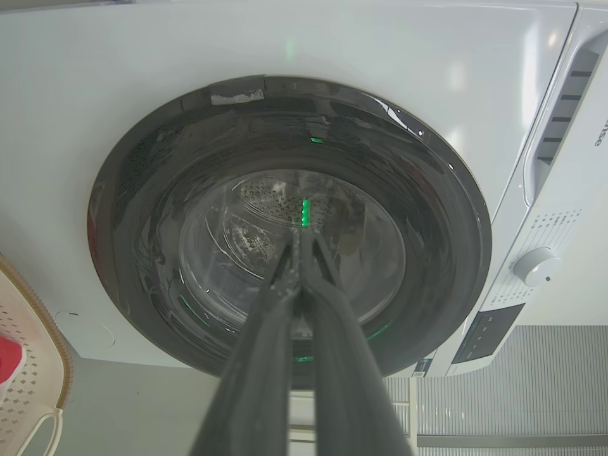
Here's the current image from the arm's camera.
What's the distance to the surface at (76, 278) from the camera position? Round it. Reply in plain English.
I'd estimate 20 inches.
What distance separates the basket at (41, 373) from the camera? Round it. Reply in plain English.
18 inches, roughly.
Depth estimate for the surface at (91, 152), please. Round it. Reply in plain English.
I'd say 14 inches.
